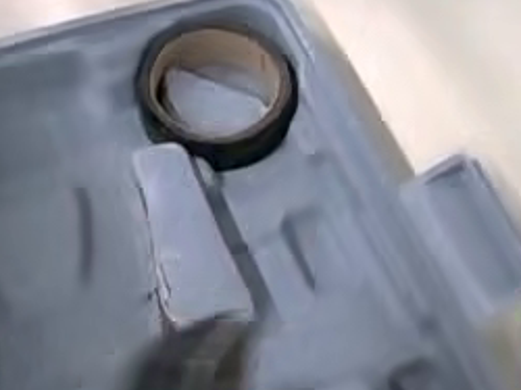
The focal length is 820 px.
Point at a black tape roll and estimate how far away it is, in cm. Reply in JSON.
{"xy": [192, 46], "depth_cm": 22.7}
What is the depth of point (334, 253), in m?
0.206
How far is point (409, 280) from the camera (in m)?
0.201
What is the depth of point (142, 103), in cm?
21.6
